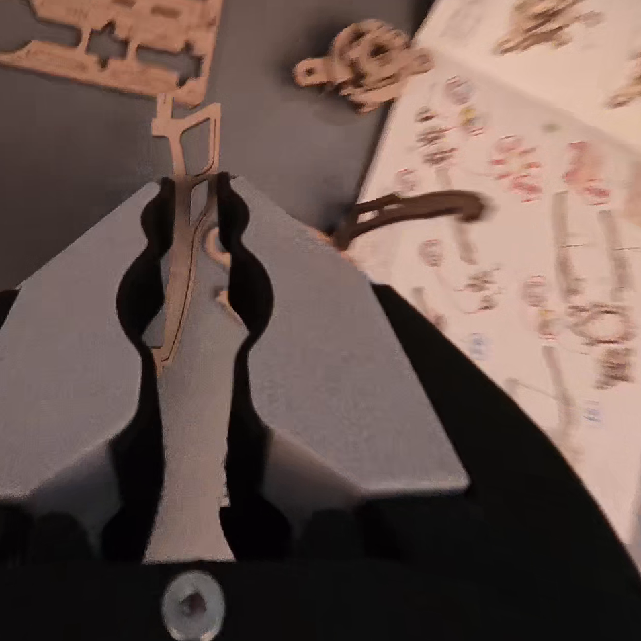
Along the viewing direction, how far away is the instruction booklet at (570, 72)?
23.0 centimetres
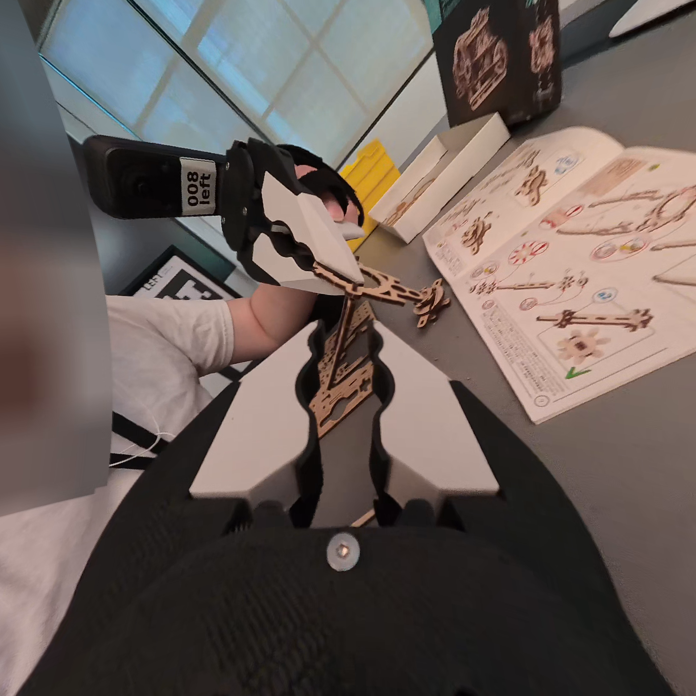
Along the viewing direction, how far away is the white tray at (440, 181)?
36.5 centimetres
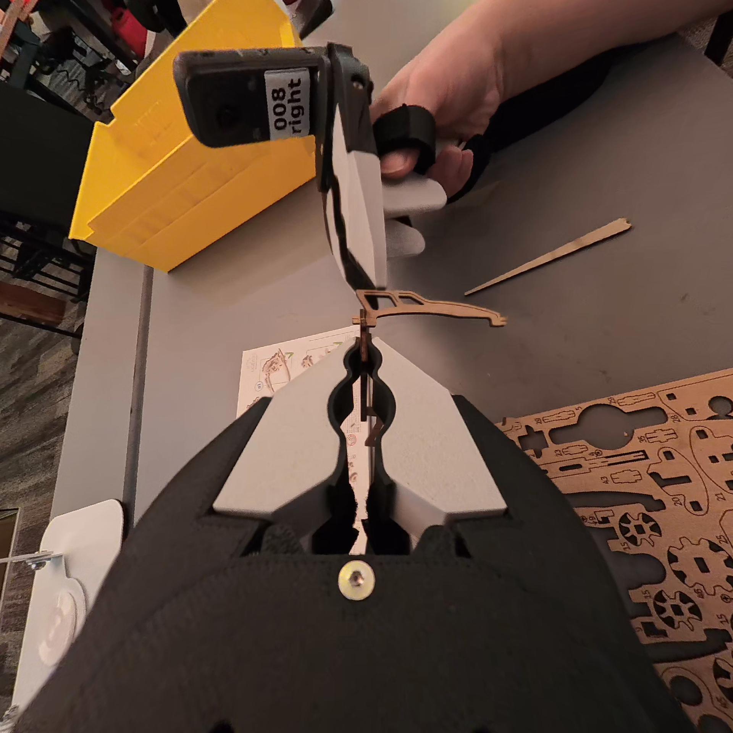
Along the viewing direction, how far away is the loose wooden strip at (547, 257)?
20.7 centimetres
